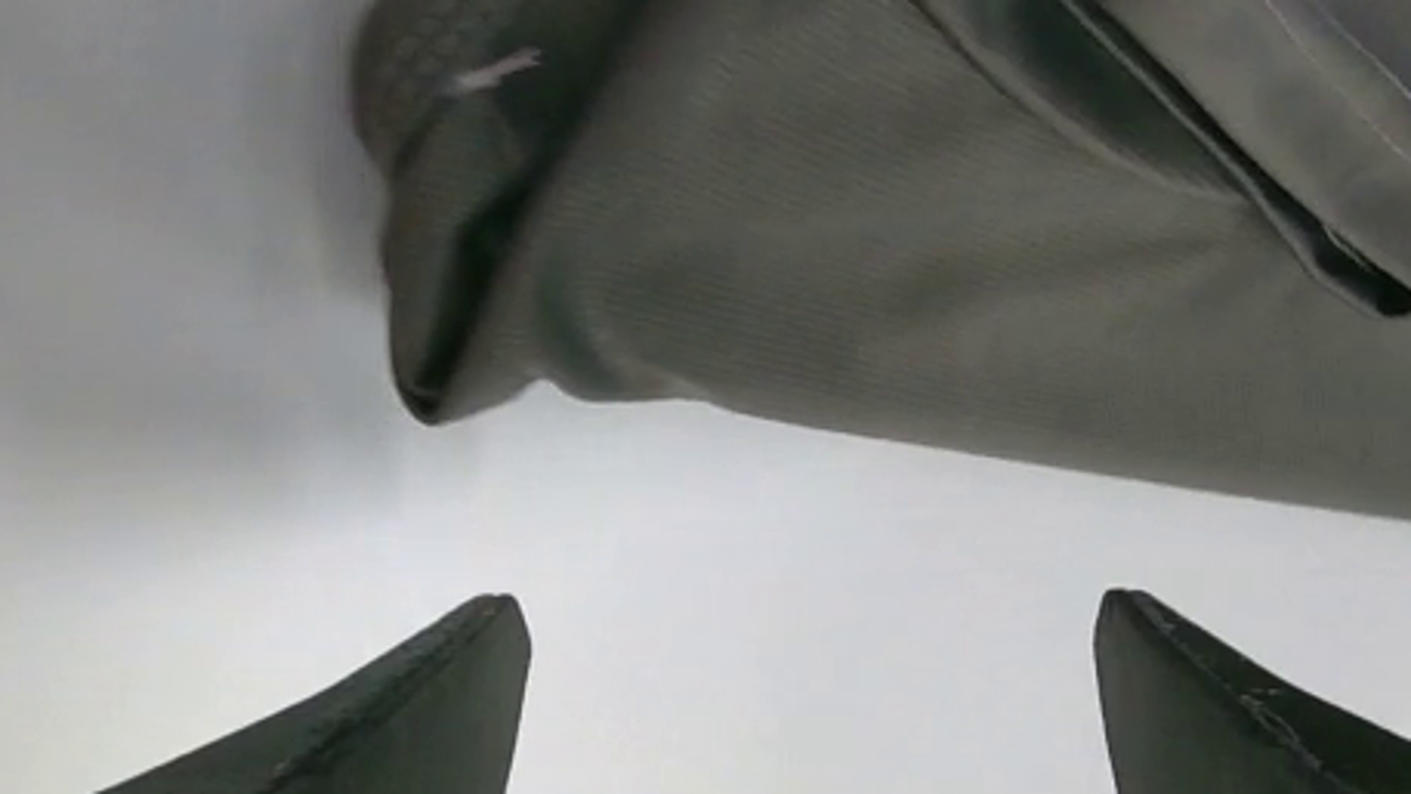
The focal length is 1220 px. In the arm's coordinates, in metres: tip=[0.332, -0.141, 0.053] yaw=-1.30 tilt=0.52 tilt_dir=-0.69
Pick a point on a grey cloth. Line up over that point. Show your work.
Grey cloth: pixel (1251, 112)
Where the gripper would land: (690, 441)
Error right in the picture ≈ 0.068 m
Error up in the picture ≈ 0.047 m
Picture right, in the arm's axes = (cos(yaw), sin(yaw)) = (cos(-1.30), sin(-1.30)) = (0.267, -0.964)
Picture up, in the arm's axes = (-sin(yaw), cos(yaw)) = (0.964, 0.267)
Move = error right × picture right + error up × picture up = 0.068 × (0.267, -0.964) + 0.047 × (0.964, 0.267) = (0.063, -0.053) m
Goal = tip + move = (0.332, -0.141) + (0.063, -0.053) = (0.395, -0.194) m
Distance to move = √(0.063² + (-0.053)²) = 0.082 m
Lined up before the move (within 0.02 m)? 0.082 ≥ 0.02, so no
